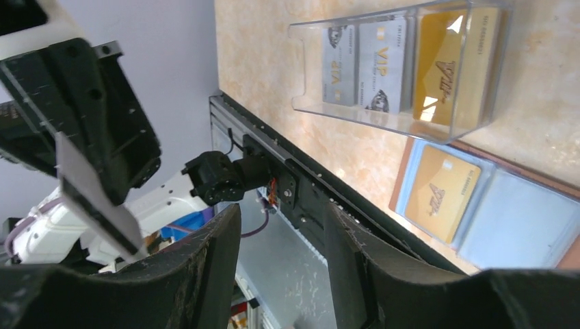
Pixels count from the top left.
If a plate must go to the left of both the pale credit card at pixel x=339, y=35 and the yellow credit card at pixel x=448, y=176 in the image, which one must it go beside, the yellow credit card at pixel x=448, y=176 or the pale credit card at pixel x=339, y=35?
the pale credit card
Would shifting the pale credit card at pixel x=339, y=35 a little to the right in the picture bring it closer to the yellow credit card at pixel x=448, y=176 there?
yes
